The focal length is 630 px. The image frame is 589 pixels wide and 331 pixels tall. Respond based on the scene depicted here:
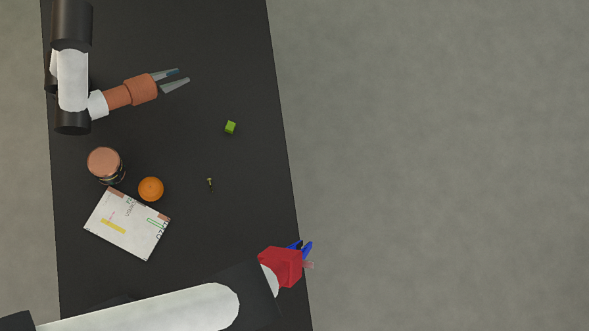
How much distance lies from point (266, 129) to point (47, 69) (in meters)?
0.55

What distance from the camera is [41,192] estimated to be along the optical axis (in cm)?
218.2

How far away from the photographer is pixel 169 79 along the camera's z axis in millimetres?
1638

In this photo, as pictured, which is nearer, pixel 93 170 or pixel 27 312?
pixel 27 312

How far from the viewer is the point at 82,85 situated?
4.398 ft

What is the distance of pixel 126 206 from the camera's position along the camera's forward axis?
1540mm

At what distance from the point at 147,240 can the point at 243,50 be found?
557mm

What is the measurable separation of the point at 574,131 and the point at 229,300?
1.95 meters

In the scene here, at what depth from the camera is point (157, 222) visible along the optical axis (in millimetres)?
1541

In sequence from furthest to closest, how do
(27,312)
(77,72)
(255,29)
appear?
(255,29) → (77,72) → (27,312)

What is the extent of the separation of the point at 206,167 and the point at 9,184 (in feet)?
3.12

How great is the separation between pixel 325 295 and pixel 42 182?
1063 millimetres

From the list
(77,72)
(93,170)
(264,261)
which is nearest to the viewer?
(264,261)

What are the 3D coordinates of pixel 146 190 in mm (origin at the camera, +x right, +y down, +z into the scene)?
(-355, 59, 1513)

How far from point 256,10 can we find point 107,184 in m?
0.61

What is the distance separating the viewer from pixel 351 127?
238.5 cm

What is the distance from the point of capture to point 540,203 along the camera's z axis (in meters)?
2.42

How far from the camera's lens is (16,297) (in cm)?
209.6

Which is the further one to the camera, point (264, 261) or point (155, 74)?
point (155, 74)

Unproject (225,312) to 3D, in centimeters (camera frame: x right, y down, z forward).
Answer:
(-11.0, 23.7, 101.4)

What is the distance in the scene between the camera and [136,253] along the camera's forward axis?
151.9 cm

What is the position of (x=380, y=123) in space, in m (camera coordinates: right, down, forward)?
(0.329, -0.159, 2.404)
